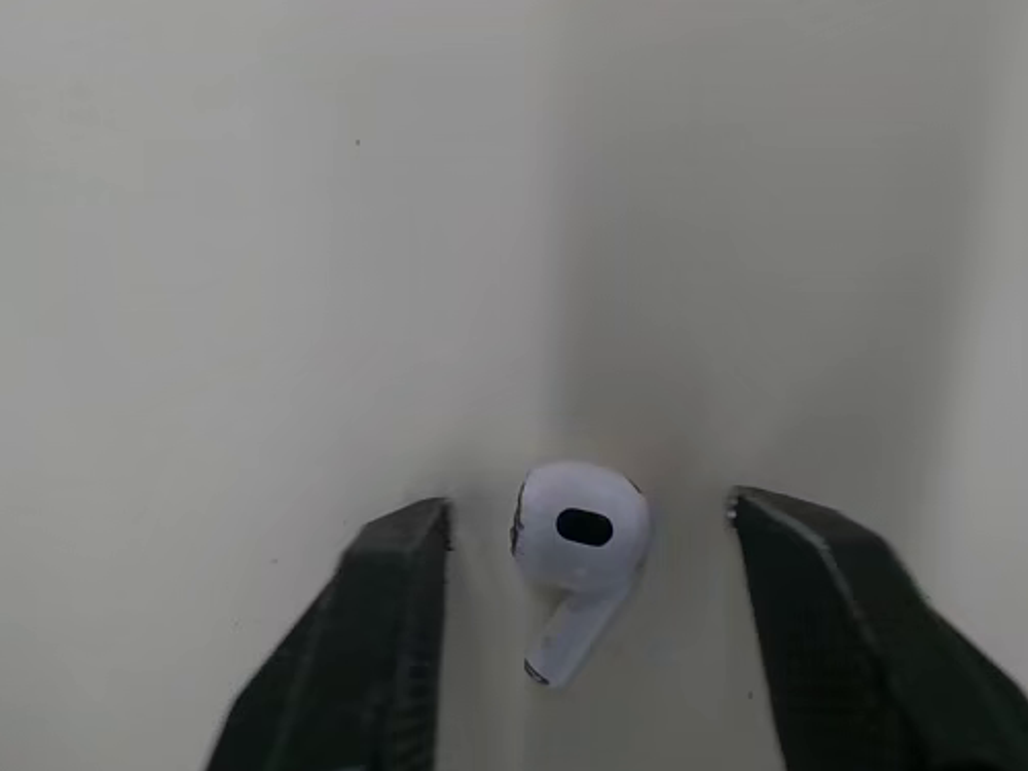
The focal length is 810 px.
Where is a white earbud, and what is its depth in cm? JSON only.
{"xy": [576, 539], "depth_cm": 9.8}
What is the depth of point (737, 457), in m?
0.100
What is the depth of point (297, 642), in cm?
7.2
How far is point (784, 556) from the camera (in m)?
0.088
